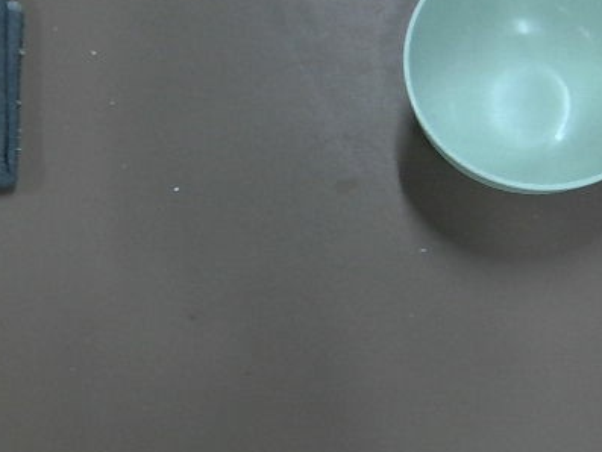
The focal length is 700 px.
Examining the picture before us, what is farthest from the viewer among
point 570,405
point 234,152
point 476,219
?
point 234,152

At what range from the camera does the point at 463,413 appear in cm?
35.9

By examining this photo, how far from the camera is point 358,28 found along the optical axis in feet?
1.370

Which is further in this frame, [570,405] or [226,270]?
[226,270]

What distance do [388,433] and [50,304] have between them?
0.661ft

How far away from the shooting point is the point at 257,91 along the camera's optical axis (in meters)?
0.415

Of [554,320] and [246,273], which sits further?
[246,273]

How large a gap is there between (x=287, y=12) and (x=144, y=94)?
3.81 inches

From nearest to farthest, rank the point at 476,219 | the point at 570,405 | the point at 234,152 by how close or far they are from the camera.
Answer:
1. the point at 570,405
2. the point at 476,219
3. the point at 234,152

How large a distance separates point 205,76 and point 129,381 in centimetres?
18.1

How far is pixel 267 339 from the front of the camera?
380mm

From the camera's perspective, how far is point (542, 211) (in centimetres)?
38.0

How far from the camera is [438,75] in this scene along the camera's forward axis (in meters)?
0.372

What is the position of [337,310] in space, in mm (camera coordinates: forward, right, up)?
(379, 20, -46)

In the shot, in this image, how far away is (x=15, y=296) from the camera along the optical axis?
40.2cm

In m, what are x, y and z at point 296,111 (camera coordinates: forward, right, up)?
(0.409, -0.002, 0.065)

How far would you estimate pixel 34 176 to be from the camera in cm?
41.8

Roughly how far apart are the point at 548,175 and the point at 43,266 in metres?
0.282

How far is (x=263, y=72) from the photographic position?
41.8 centimetres

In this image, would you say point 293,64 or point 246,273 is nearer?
point 246,273

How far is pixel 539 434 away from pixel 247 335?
0.162 metres

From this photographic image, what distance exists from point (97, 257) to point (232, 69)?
13.4cm

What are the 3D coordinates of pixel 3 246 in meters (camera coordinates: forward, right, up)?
(0.410, -0.171, -0.012)
